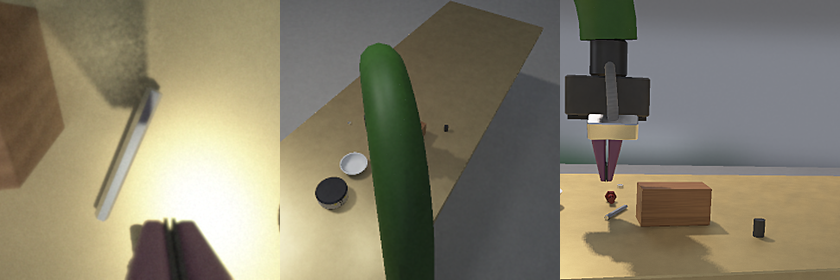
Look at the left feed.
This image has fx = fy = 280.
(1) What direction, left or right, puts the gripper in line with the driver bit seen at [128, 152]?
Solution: I'd say left.
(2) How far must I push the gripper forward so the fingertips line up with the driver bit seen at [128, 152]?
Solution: The driver bit seen at [128, 152] is 4.0 cm ahead.
